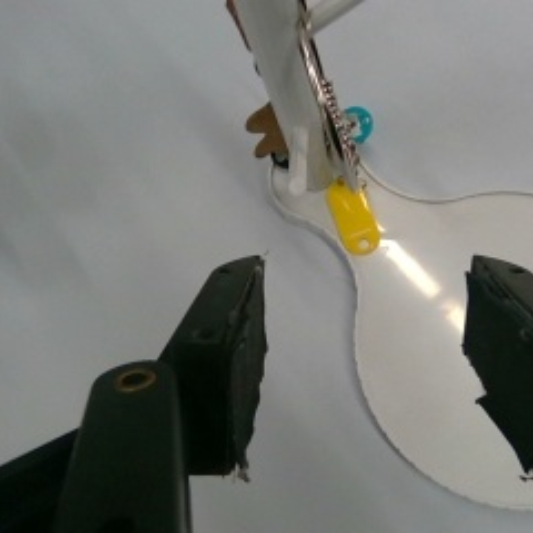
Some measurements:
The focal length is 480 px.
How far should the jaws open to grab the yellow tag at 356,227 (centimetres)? 2.1 centimetres
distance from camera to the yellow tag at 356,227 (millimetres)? 271 millimetres
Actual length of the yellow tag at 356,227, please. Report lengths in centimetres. 4.3 centimetres
